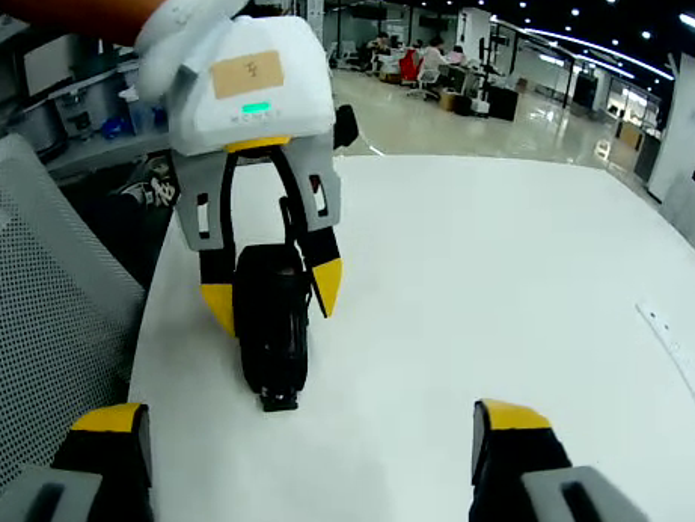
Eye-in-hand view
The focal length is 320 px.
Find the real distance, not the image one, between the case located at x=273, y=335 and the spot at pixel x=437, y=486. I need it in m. About 0.145 m.
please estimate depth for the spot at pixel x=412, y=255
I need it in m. About 0.339 m.
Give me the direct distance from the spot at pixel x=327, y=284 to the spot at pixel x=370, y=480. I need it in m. About 0.132 m.
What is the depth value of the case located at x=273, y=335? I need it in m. About 0.183 m.
